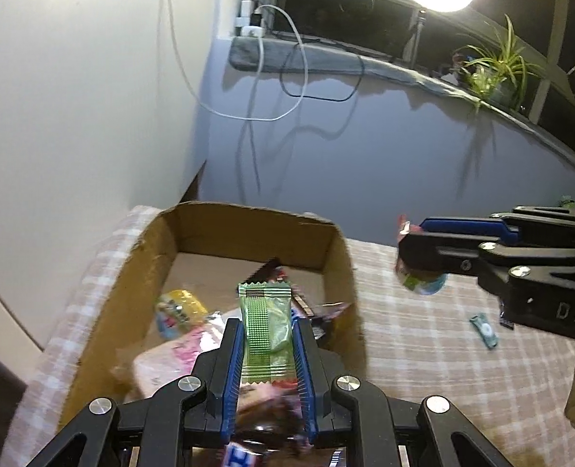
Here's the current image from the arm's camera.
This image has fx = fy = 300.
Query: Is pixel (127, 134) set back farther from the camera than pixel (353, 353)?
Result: yes
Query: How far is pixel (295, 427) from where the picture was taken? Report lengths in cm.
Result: That's 13.6 cm.
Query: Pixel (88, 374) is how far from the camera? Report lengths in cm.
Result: The camera is 13.4 cm from pixel (88, 374).
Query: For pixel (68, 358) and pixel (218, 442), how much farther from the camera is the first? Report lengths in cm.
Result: Roughly 12.0 cm.
